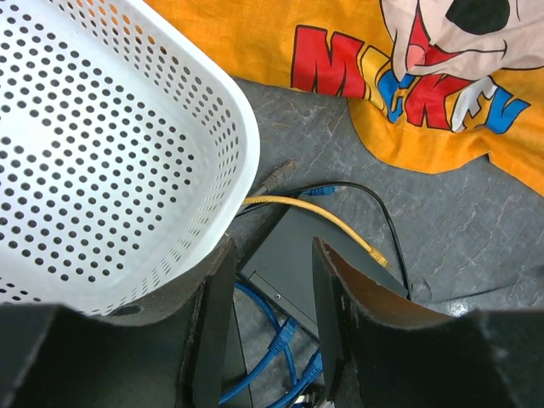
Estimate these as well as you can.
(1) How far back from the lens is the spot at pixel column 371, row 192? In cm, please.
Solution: 37.6 centimetres.
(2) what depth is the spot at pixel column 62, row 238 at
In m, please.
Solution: 0.281 metres.
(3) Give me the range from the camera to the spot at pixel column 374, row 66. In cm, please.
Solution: 34.5 centimetres.
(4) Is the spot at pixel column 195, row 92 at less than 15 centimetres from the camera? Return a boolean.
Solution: False
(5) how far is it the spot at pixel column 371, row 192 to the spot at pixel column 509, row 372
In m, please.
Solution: 0.358 metres.
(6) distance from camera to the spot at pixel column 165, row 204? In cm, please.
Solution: 30.9 centimetres.
